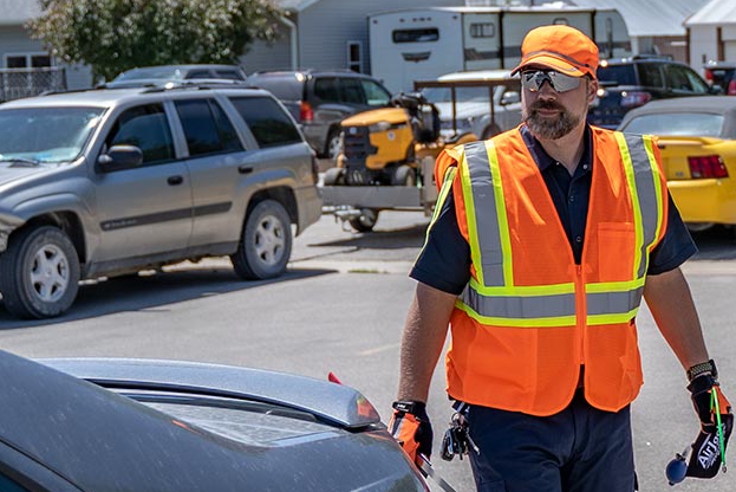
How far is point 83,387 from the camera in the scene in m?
2.68

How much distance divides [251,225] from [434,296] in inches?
443

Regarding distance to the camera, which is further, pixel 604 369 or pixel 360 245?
pixel 360 245

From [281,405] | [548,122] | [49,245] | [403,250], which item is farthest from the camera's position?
[403,250]

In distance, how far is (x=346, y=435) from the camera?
3319 millimetres

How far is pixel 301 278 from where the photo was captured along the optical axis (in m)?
15.7

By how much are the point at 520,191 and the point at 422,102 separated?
48.4ft

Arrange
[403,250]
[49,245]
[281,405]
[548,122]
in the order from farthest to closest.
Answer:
[403,250] > [49,245] > [548,122] > [281,405]

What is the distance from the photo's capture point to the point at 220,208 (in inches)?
592

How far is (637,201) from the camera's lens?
14.0 feet

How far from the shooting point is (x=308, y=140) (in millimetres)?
30059

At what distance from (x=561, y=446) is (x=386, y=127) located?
46.4ft

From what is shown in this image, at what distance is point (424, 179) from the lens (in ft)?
58.4

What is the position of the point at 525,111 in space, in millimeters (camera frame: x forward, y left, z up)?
(4263, -413, 353)

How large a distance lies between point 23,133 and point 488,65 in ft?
70.7

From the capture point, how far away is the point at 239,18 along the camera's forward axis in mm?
36167

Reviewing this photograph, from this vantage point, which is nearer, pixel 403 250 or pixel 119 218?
pixel 119 218

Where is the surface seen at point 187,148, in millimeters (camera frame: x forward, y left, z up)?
(14916, 1666, 898)

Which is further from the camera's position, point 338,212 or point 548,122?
point 338,212

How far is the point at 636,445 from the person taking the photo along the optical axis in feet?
26.5

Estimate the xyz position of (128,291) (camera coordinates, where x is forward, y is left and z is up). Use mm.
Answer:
(15264, 2265, -430)

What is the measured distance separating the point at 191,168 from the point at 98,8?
21.3 metres

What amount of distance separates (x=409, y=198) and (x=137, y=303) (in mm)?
4409
